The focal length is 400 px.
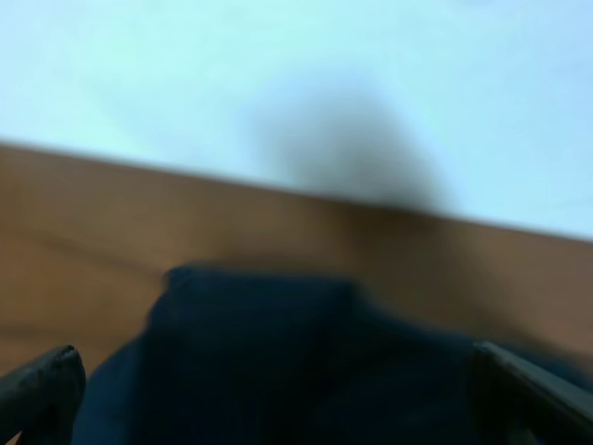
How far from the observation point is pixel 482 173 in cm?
21.8

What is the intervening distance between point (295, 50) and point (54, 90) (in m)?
0.191

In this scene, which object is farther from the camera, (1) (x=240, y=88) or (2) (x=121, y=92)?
(2) (x=121, y=92)

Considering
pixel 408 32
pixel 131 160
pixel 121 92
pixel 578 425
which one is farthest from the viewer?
pixel 131 160

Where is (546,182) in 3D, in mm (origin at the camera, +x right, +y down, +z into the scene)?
(127, -20, 210)

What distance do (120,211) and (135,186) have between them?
0.93 inches

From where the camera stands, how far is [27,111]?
0.307m

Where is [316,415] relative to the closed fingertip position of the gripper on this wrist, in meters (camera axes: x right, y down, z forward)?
(0.015, 0.053, 0.086)

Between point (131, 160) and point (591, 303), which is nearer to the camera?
point (591, 303)

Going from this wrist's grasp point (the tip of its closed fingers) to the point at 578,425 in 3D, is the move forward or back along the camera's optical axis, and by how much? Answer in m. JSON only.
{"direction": "back", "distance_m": 0.032}

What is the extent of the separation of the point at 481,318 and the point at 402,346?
4.5 cm

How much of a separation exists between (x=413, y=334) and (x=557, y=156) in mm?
109

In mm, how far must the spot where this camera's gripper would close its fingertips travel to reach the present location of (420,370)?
118

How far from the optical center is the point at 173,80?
235 mm

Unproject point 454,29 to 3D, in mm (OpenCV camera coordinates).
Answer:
(63, -77, 163)

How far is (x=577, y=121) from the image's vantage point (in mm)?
179

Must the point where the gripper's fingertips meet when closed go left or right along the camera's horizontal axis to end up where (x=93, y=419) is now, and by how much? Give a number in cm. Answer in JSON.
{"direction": "left", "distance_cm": 9.1}

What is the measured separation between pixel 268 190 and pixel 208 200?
0.041 m

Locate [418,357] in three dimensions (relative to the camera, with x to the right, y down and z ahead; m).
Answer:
(0.057, 0.064, 0.191)

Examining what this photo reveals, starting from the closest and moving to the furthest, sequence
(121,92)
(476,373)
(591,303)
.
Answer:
(476,373) < (591,303) < (121,92)

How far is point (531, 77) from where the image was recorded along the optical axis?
16.9 cm

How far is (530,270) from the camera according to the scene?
218 mm

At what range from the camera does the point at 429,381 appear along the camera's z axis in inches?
7.30

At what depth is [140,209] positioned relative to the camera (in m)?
0.268

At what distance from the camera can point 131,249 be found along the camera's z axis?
0.821ft

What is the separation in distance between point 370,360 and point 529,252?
109 mm

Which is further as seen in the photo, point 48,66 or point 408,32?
point 48,66
